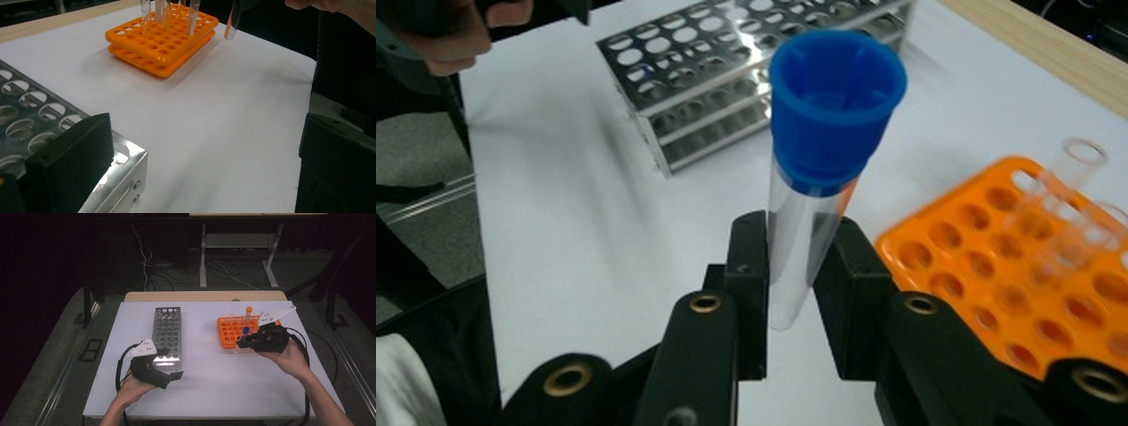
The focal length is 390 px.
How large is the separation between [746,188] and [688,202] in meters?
0.046

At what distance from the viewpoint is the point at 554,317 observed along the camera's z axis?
0.863 ft

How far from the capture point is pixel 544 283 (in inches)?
10.94

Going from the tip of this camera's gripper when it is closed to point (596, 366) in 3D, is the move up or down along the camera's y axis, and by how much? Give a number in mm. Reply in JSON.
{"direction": "down", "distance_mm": 17}

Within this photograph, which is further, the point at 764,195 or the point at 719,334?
the point at 764,195

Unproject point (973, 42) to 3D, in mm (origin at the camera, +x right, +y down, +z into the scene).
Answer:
(219, -167, 378)

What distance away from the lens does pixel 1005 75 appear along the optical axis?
0.350 metres

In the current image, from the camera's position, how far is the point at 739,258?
8.0cm

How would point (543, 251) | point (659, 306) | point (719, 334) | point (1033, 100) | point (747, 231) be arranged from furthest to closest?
1. point (1033, 100)
2. point (543, 251)
3. point (659, 306)
4. point (747, 231)
5. point (719, 334)

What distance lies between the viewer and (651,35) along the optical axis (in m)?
0.305

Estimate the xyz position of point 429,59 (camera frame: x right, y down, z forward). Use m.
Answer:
(-0.209, -0.100, 0.249)

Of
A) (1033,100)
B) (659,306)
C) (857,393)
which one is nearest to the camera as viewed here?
(857,393)

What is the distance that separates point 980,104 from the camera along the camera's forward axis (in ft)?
1.097

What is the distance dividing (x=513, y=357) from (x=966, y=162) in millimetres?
354

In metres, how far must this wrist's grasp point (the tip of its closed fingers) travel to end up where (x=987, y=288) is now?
0.145

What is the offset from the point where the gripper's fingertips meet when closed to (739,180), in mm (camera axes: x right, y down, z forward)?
(-19, -33, 200)

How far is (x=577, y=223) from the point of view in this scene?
1.000ft

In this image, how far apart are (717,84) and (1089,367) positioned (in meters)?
0.257

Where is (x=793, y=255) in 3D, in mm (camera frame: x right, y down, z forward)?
(8, 9, 76)

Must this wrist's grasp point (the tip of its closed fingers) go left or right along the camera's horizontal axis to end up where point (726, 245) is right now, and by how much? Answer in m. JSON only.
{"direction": "left", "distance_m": 0.027}

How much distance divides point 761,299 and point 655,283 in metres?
0.210

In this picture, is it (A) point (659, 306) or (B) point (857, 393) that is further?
(A) point (659, 306)

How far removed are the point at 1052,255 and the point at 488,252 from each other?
0.376 meters

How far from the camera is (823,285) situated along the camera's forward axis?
0.092 metres

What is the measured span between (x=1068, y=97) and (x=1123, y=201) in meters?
0.110

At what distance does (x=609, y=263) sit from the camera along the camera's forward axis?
282 mm

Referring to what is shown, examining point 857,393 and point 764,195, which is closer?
point 857,393
